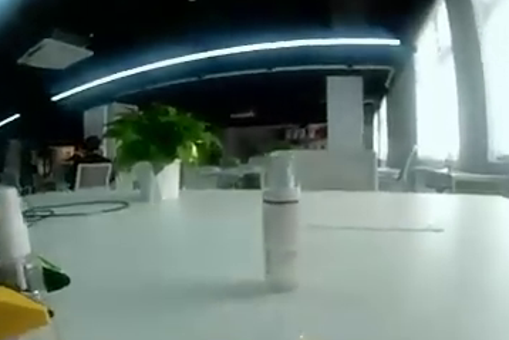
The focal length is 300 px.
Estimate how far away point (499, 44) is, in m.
1.459
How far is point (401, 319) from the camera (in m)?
0.208
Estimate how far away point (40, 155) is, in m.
3.765
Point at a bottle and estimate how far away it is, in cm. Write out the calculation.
Location: (280, 191)
Edge pixels: (263, 221), (299, 221)
Apparent span = 299 − 263 = 36 px
True span ≈ 3.1 cm
Distance from the camera = focal length × true span / apparent span = 300 × 3.1 / 36 = 25.8 cm
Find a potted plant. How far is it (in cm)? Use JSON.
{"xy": [159, 135], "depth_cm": 80.6}
